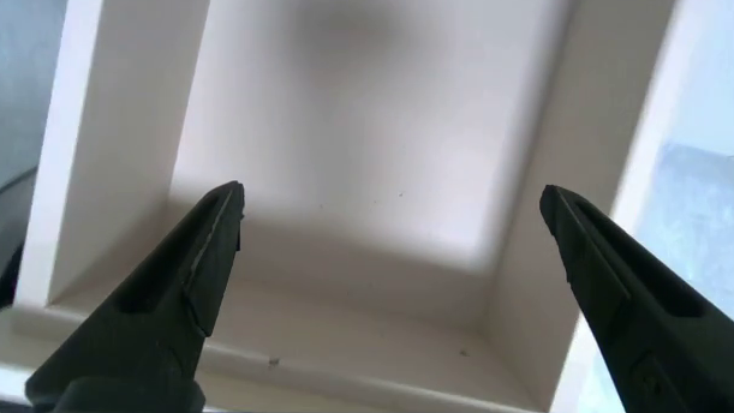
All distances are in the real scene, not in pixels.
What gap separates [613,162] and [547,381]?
15.6 centimetres

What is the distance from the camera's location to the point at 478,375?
0.295m

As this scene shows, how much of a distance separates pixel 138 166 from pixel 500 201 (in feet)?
1.033

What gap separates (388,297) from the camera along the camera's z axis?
378 mm

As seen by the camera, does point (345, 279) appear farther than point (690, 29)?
Yes

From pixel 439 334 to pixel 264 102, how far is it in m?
0.263

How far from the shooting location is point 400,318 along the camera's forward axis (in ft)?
1.215

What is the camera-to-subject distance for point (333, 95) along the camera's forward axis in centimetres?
36.2

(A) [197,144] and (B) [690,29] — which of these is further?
(A) [197,144]

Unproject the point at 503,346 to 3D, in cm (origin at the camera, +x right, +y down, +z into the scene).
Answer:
(11.7, 12.0, 33.6)

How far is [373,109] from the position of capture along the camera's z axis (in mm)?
366

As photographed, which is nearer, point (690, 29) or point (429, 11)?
point (690, 29)

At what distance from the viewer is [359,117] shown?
366 millimetres

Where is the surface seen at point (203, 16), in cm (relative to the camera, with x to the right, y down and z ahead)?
(-14.2, -16.6, 33.9)

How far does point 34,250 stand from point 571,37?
1.380 feet

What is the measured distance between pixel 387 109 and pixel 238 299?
214mm

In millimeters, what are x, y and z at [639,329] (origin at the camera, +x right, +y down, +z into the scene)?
(55, 25, 79)

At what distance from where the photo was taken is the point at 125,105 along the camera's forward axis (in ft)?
0.856

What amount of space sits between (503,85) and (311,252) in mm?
242

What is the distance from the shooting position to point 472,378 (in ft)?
0.947

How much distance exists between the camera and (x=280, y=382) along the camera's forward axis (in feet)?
0.807
